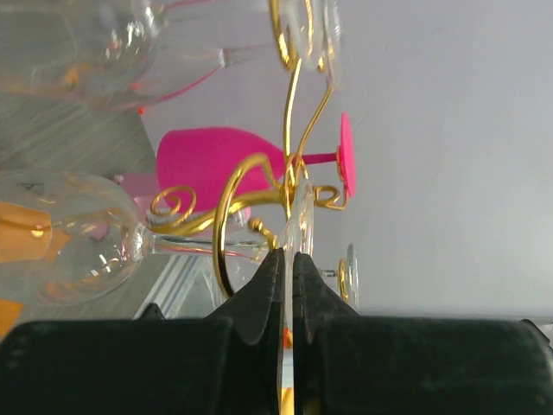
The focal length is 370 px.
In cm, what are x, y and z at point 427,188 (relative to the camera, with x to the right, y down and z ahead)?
(25.7, -3.3, 62.5)

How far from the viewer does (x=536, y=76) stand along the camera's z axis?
0.49 metres

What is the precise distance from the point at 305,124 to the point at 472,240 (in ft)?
1.23

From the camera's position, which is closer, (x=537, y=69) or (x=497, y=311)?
(x=537, y=69)

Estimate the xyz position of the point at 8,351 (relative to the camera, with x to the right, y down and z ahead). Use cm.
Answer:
(-2.3, 1.3, 3.3)

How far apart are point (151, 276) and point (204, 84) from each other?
12.71 inches

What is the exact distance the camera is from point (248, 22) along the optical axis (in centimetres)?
52.9

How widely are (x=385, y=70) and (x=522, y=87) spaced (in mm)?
192

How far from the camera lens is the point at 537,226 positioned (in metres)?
0.62

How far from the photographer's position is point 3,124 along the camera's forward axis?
389mm

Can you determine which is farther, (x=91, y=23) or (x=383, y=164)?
(x=383, y=164)

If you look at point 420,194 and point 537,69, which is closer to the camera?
point 537,69

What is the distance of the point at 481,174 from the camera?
1.936 ft

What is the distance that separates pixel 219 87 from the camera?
59.4 cm

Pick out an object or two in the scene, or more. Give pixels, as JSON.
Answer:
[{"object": "clear wine glass", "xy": [301, 217]}]

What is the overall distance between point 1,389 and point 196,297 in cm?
75.7

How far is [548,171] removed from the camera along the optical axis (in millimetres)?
565

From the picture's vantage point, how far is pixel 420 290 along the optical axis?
765mm
